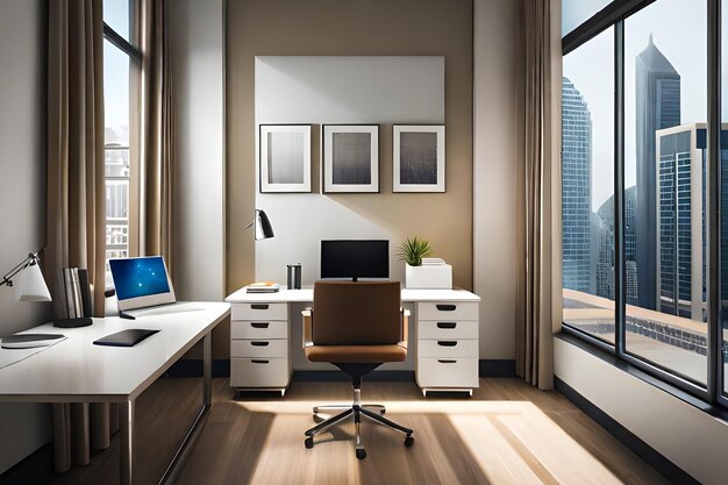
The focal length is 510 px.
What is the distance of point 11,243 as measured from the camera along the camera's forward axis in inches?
88.5

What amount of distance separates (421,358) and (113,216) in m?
2.26

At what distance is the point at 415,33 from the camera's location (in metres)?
4.08

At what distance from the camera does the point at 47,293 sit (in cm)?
200

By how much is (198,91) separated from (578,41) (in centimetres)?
278

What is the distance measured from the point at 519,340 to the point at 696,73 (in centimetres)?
224

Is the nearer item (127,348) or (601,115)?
(127,348)

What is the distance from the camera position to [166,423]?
308 centimetres

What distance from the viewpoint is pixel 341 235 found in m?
4.06

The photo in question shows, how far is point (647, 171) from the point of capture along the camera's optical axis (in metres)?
2.75

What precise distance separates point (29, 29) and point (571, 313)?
11.7 feet

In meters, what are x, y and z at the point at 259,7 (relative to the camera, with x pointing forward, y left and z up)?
(4.07, 0.82, 1.86)

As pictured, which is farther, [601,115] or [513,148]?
[513,148]

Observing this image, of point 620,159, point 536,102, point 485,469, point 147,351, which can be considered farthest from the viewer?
point 536,102

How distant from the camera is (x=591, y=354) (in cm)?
312

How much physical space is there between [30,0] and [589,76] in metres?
3.18

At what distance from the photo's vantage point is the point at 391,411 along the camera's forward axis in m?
3.31

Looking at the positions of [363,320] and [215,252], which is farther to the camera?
[215,252]

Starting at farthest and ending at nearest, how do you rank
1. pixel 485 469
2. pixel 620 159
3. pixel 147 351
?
pixel 620 159 > pixel 485 469 > pixel 147 351

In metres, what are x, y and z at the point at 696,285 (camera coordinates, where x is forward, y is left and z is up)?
(2.35, -1.52, -0.20)

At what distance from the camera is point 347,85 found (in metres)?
4.04

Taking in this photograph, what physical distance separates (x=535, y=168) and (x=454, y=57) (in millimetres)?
1126

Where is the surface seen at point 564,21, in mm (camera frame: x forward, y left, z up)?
(3623, -1413, 1557)
